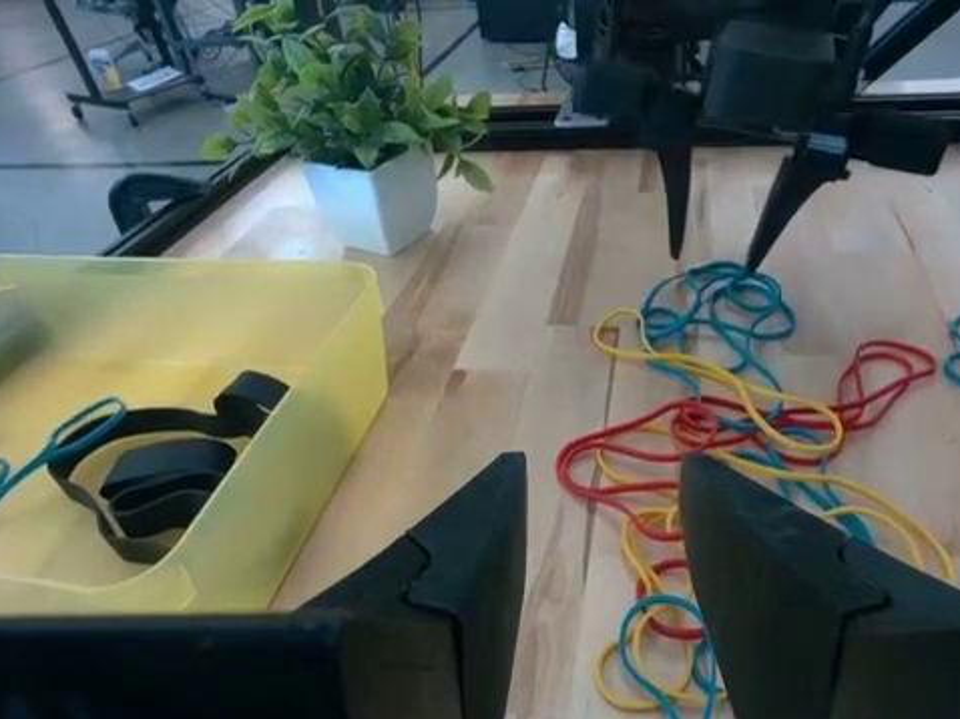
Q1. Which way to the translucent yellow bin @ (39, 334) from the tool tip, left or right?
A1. left

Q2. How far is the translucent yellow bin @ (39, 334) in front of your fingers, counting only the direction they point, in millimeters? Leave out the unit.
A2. 271

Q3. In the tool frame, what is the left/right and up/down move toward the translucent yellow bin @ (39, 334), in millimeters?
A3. 314 to the left, 57 down

